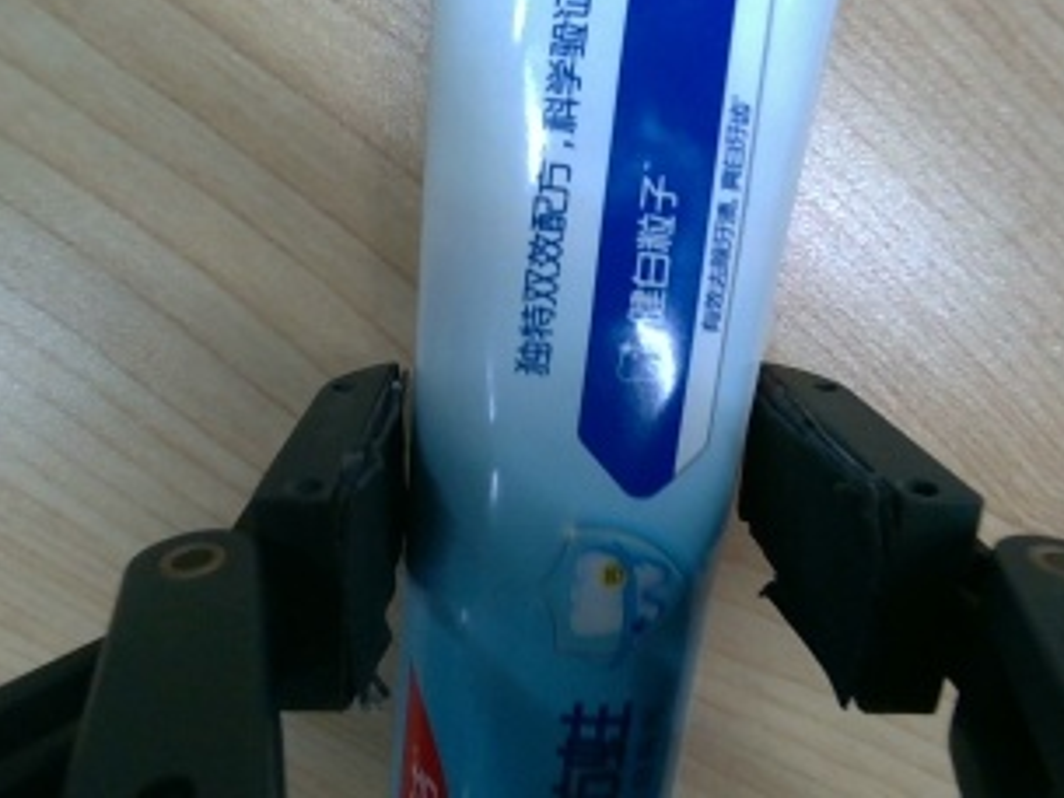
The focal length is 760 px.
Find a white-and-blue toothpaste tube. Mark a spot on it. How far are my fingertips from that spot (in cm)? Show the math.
Where the fingertips would meet: at (569, 435), depth ≈ 11.2 cm
White-and-blue toothpaste tube: at (628, 71), depth ≈ 6.5 cm
Ahead = object depth - fingertip depth = 6.5 - 11.2 = -4.7 cm
Right of the fingertips ≈ 0.1 cm
Down from the fingertips ≈ -3.5 cm
Distance = √(ahead² + right² + down²) = √((-4.7)² + 0.1² + (-3.5)²) = 5.9 cm
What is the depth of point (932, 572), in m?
0.07
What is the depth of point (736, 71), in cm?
6.6
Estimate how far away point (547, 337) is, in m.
0.07
